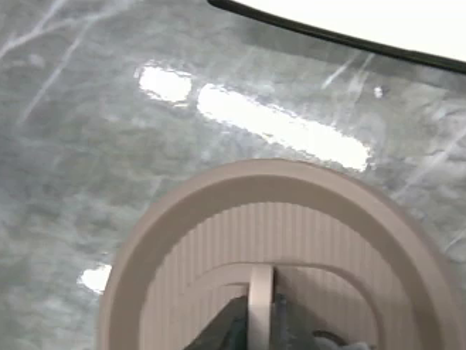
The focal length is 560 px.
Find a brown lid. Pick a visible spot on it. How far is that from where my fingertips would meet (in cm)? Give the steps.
Where the fingertips would meet: at (259, 314), depth: about 14.9 cm
Brown lid: at (361, 275), depth: about 16.3 cm
Forward = object depth - fingertip depth = 16.3 - 14.9 = 1.4 cm
Right of the fingertips: about 2.9 cm
Down from the fingertips: about -1.0 cm
Distance = sqrt(forward^2 + right^2 + down^2) = sqrt(1.4^2 + 2.9^2 + (-1.0)^2) = 3.4 cm
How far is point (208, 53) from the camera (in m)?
0.240
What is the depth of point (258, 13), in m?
0.212
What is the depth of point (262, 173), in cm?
16.0
